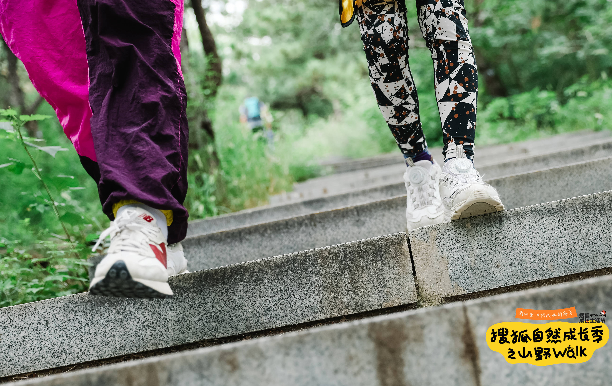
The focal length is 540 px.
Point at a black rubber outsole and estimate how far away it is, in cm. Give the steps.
Position in the image: (124, 285)
Opposite edges: (100, 280), (171, 296)
Size in pixels = sqrt((171 - 100)^2 + (296 - 280)^2) = 73 px
Real size: about 10.3 cm
Depth = focal length * real size / size in pixels = 540 * 10.3 / 73 = 76.2 cm
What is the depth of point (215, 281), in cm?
94.1
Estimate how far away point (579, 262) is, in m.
0.908
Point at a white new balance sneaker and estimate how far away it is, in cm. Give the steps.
Position in the image: (137, 259)
Opposite edges: (125, 296), (150, 214)
Size in pixels = sqrt((150 - 125)^2 + (296 - 214)^2) = 86 px
Real size: about 12.7 cm
Depth = focal length * real size / size in pixels = 540 * 12.7 / 86 = 79.7 cm
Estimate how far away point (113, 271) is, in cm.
75.7
